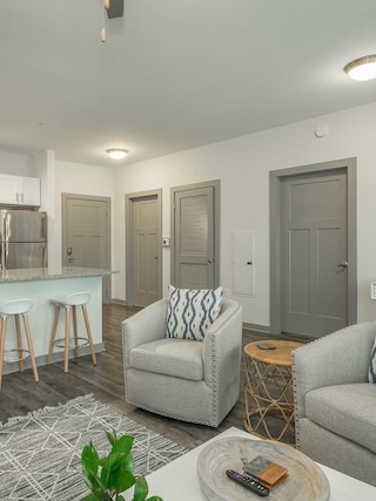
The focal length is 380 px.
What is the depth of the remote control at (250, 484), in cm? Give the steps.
Opposite edges: (226, 470), (269, 494)
Real size across the view: about 15.7 cm
Apparent size = sqrt((269 - 226)^2 + (494 - 470)^2) = 49 px
Distance = focal length * real size / apparent size = 380 * 15.7 / 49 = 121.8 cm
